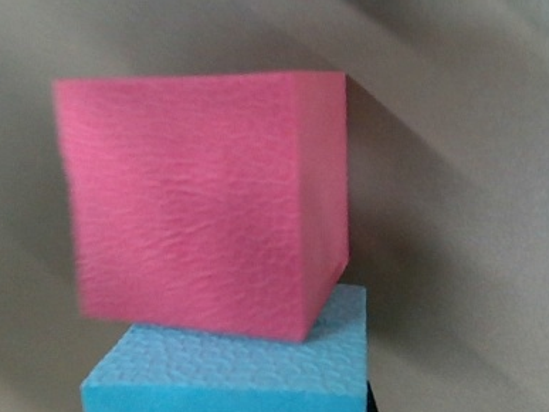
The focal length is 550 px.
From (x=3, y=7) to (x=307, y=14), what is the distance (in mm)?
111

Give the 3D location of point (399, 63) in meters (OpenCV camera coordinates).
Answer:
(0.036, -0.041, 0.157)

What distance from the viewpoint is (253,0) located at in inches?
6.54

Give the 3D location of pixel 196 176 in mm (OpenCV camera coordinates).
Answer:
(-18, -7, 125)

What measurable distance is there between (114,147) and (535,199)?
0.378 ft

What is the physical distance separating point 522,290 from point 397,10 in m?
0.09

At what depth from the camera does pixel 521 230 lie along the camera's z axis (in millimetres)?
158

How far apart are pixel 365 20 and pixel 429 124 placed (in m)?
0.04

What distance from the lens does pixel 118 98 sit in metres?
0.13

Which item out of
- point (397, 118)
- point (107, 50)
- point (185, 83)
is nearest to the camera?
point (185, 83)

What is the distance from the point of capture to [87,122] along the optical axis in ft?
0.43

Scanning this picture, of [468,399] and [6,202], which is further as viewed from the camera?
[6,202]

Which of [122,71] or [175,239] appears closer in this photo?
[175,239]

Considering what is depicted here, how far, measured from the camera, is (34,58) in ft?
0.64

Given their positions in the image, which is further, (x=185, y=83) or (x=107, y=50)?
(x=107, y=50)

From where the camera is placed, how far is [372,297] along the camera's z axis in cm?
17.8

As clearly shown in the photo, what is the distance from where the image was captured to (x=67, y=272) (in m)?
0.22

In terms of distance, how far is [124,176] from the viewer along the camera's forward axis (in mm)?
130

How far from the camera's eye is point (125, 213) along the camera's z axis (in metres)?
0.13

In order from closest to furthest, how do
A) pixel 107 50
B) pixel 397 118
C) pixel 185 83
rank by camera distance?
pixel 185 83 < pixel 397 118 < pixel 107 50

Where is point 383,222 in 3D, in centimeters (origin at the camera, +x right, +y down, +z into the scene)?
(3.4, 0.5, 17.0)

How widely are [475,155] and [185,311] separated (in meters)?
0.09

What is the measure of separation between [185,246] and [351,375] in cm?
4.8
